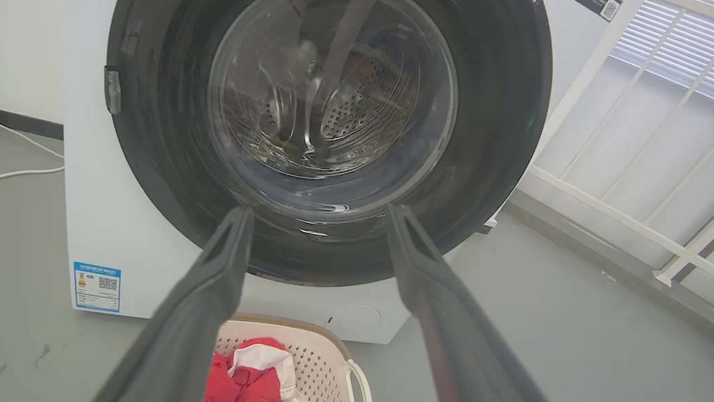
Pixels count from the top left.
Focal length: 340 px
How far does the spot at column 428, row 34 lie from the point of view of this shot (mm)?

371

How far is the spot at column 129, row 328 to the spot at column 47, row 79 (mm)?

735

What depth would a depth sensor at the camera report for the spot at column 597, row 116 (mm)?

1580

